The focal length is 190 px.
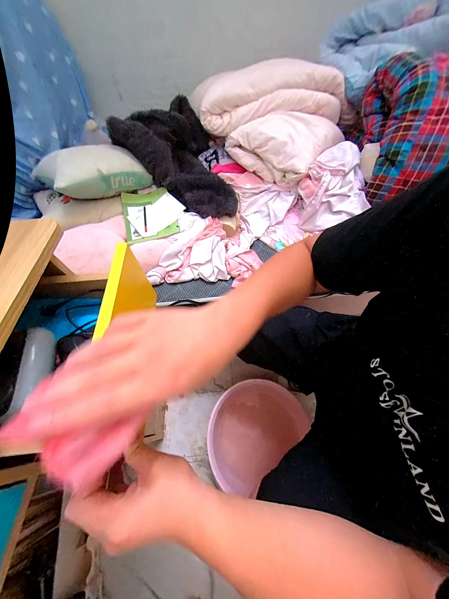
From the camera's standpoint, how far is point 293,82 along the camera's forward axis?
0.72 meters

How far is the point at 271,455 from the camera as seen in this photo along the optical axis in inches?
24.73

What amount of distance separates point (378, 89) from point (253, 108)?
42.5 cm

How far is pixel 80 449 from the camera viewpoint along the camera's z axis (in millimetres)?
149

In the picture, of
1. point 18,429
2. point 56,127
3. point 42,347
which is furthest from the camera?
point 56,127

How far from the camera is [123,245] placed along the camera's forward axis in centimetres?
29.1

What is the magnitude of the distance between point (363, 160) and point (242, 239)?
51.8 cm

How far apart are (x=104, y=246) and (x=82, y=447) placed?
23.62 inches

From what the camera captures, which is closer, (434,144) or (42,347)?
(42,347)

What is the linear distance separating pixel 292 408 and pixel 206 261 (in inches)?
23.93

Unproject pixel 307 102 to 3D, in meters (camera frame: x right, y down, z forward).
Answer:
(0.316, -0.751, 0.721)

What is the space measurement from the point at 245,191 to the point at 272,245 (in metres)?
0.27

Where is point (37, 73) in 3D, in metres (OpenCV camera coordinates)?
(-0.745, -0.898, 0.753)

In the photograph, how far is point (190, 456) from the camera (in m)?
0.71

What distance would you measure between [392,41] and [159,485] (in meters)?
1.41

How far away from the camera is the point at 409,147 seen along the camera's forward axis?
1.704 feet

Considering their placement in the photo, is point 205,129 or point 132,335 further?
point 205,129

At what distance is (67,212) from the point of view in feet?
2.15

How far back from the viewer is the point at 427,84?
19.60 inches

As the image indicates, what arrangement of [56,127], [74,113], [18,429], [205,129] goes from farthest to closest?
[74,113] > [56,127] > [205,129] > [18,429]

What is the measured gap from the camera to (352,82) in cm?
72.4

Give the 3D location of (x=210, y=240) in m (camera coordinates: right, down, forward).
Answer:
(-0.048, -0.208, 0.665)

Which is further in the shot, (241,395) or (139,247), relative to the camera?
(241,395)
